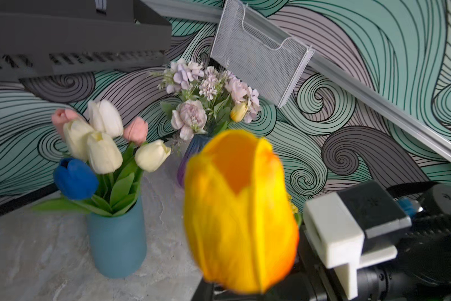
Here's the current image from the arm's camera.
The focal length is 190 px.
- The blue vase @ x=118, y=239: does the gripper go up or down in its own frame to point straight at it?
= down
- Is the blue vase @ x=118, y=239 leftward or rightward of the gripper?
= left
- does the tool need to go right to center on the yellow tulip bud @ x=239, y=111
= Yes.
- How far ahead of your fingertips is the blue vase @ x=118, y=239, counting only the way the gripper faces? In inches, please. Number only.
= 6.2
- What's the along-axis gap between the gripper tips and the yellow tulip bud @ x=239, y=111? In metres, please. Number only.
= 0.377
